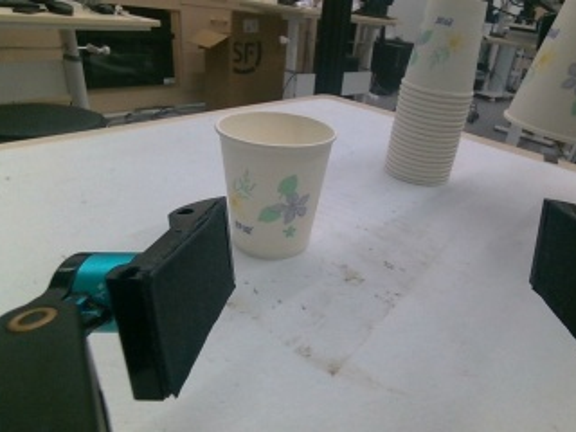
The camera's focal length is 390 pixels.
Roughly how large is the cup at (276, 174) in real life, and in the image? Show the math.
Actual size ~ 10.0 cm
Endpoints: (276, 112), (276, 258)
Apparent size = 258 - 112 = 146 px
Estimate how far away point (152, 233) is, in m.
0.26
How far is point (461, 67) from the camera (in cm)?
35.4
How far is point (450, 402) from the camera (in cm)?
18.0
